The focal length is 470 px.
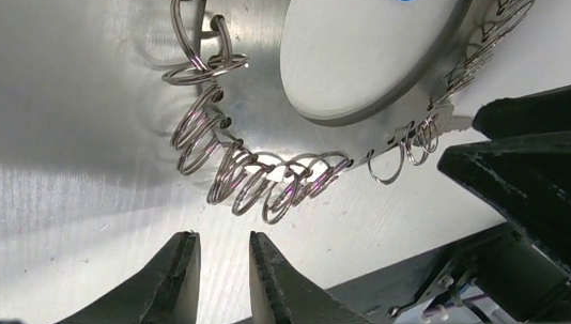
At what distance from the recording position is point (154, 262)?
0.352 feet

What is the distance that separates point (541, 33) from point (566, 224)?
0.374ft

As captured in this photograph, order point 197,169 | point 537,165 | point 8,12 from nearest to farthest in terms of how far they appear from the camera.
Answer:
point 8,12 → point 197,169 → point 537,165

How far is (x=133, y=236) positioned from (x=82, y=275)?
22 mm

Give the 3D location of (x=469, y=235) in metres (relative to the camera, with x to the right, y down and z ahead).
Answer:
(0.159, 0.064, 0.411)

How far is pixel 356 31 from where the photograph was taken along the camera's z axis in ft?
0.538

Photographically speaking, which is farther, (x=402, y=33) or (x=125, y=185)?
(x=402, y=33)

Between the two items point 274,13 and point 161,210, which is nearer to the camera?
point 274,13

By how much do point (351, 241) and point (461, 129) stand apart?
0.279 ft

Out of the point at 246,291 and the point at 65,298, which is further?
the point at 246,291

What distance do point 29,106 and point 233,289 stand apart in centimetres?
14.3

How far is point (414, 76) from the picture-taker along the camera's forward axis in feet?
0.665

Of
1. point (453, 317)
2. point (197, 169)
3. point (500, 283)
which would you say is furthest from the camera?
point (453, 317)

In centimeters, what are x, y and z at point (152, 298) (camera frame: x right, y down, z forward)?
(-2.5, 2.6, 8.6)

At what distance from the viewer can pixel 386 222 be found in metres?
0.285

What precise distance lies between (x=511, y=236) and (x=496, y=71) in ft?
0.891

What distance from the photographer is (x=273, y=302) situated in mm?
87

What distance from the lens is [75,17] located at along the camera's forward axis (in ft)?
0.334

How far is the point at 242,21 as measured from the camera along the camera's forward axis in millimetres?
130

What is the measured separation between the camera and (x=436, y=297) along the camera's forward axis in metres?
0.465

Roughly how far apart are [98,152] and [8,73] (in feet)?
0.112

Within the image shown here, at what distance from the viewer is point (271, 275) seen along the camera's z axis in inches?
3.99

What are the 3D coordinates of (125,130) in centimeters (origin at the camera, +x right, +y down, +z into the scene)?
(-4.4, -0.9, 12.8)
